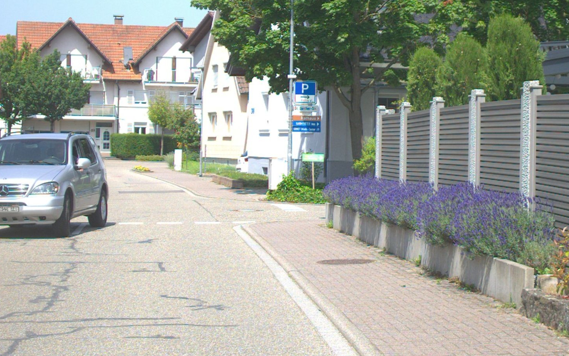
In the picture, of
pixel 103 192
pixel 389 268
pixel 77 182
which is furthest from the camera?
pixel 103 192

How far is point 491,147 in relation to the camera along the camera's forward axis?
16085 mm

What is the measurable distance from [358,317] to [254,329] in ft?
3.73

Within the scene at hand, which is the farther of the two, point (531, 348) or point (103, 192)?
point (103, 192)

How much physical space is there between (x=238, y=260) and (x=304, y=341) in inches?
298

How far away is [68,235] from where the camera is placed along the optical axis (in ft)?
73.5

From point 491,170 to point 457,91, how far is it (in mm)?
2691

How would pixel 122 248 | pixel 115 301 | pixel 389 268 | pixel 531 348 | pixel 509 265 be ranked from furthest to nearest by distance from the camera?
pixel 122 248, pixel 389 268, pixel 115 301, pixel 509 265, pixel 531 348

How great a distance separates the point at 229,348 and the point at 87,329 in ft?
5.63

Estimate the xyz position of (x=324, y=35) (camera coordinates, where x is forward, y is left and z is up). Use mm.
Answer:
(37507, -1125, 3961)

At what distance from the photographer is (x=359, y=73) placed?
3776 centimetres

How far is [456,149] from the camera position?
18.0m

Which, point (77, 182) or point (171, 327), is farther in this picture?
point (77, 182)

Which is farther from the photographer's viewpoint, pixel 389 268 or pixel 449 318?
pixel 389 268

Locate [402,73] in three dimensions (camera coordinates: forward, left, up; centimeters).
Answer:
(3977, -350, 307)

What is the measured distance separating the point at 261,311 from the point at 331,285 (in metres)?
2.22

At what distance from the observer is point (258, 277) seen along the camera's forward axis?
52.6 ft

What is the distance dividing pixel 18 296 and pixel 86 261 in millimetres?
3843

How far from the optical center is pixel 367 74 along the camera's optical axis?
3865 cm

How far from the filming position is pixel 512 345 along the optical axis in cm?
1023

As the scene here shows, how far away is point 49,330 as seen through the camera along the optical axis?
11339 mm

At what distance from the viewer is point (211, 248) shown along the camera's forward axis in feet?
66.7

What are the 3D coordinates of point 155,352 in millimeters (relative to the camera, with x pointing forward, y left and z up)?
(10206, 981, -1316)
